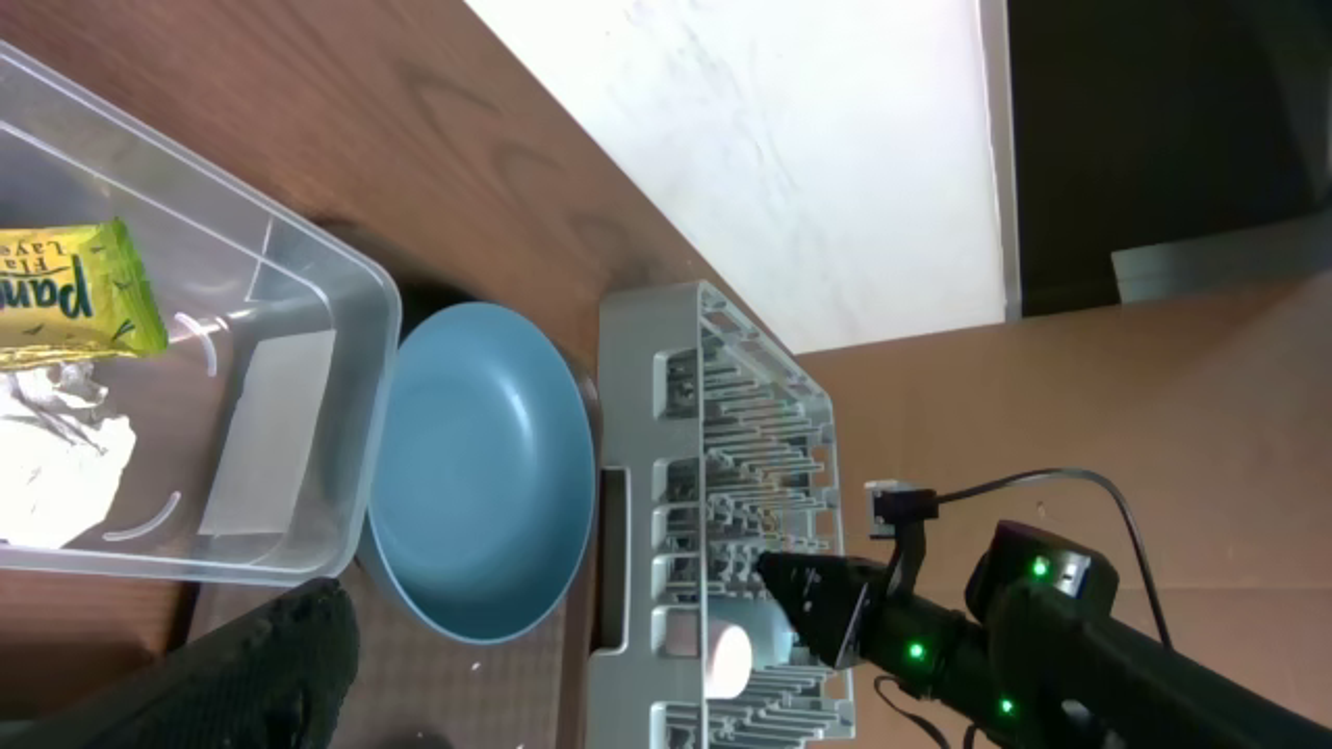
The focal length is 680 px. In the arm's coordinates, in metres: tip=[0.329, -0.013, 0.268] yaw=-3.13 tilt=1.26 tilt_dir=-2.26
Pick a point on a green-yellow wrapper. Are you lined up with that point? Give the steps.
Green-yellow wrapper: pixel (75, 298)
Spot straight below the gripper: left of the picture
Gap right in the picture ≈ 0.003 m
Gap up in the picture ≈ 0.102 m
Picture right, in the arm's axes = (cos(yaw), sin(yaw)) = (cos(-3.13), sin(-3.13)) = (-1.000, -0.012)
Picture up, in the arm's axes = (-sin(yaw), cos(yaw)) = (0.012, -1.000)
Move = gap right × picture right + gap up × picture up = 0.003 × (-1.000, -0.012) + 0.102 × (0.012, -1.000) = (-0.002, -0.102) m
Target = tip + move = (0.329, -0.013) + (-0.002, -0.102) = (0.327, -0.115) m
Length of the move = √((-0.002)² + (-0.102)²) = 0.102 m
Lined up (within 0.02 m)? 0.102 ≥ 0.02, so no
